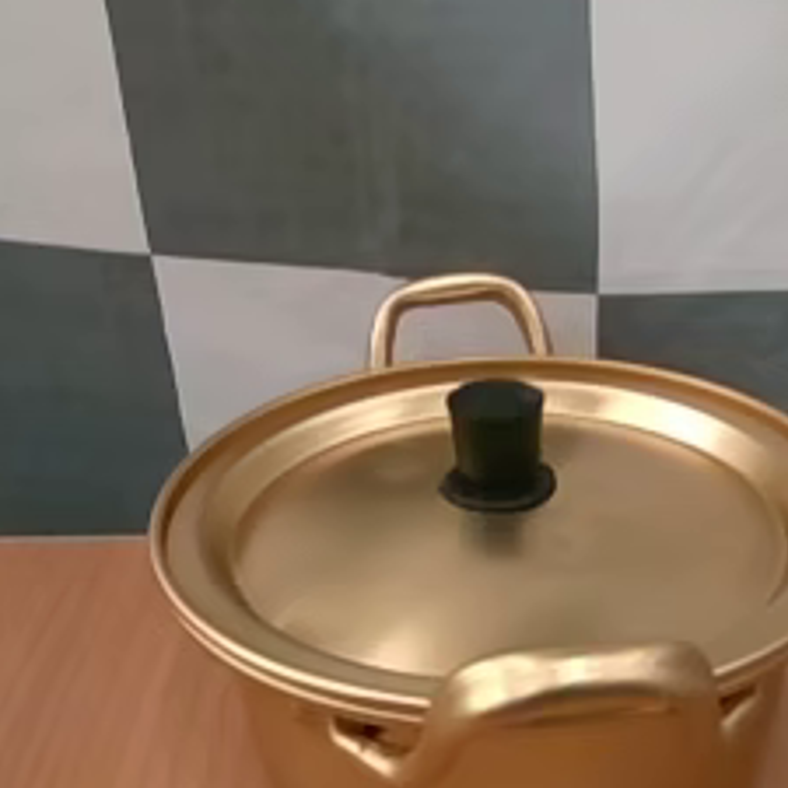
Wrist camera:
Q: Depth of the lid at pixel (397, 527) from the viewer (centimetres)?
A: Close to 32.6 cm.
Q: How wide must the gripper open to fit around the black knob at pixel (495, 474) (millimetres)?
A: I'd estimate 21 mm.
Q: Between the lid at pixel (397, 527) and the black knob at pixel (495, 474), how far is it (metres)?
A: roughly 0.027 m
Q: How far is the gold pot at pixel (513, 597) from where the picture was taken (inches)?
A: Maybe 11.7 in.
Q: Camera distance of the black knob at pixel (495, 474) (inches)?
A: It's about 12.7 in away.
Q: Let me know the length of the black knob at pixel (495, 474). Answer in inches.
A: close to 1.2 in
